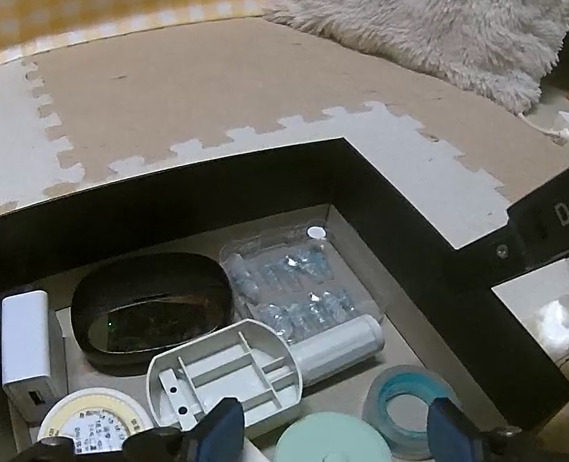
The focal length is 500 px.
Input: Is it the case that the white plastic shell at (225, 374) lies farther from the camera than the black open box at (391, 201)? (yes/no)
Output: no
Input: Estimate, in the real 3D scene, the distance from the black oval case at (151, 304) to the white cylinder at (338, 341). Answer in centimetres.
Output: That's roughly 8.5 cm.
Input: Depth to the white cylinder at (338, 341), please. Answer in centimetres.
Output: Somewhere near 21.6 cm.
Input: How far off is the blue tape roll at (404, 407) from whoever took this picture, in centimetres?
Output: 21.5 cm.
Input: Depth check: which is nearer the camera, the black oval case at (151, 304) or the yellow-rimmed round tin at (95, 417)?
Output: The yellow-rimmed round tin, it seems.
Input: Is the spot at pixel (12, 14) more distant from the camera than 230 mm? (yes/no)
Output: yes
